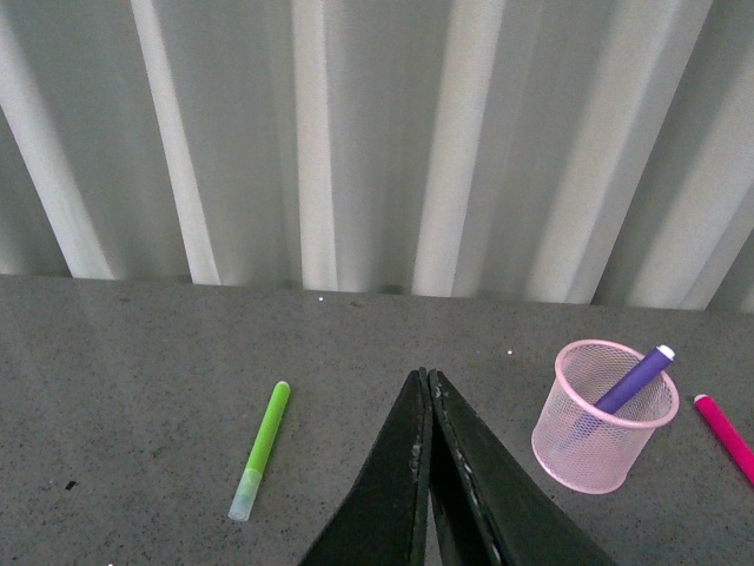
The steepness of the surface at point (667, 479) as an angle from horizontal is 0 deg.
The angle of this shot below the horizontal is 33 deg.
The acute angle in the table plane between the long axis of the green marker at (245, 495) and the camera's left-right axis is 84 deg.
